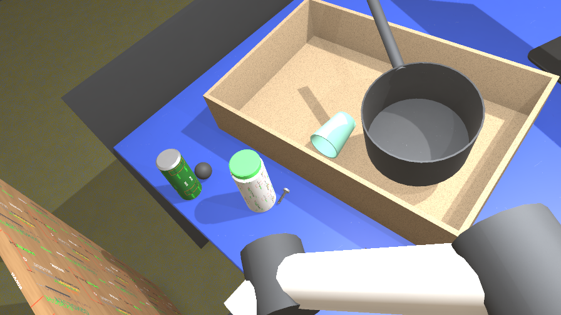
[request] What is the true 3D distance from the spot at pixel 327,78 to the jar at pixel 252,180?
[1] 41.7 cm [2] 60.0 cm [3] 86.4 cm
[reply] 1
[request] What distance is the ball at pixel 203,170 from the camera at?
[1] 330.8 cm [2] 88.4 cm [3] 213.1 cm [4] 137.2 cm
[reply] 2
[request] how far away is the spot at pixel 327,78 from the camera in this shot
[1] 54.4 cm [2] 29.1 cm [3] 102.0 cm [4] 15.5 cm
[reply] 3
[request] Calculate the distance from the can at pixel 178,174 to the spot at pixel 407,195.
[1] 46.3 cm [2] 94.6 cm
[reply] 1
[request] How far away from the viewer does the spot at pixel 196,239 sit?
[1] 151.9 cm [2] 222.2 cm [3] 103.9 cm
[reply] 1
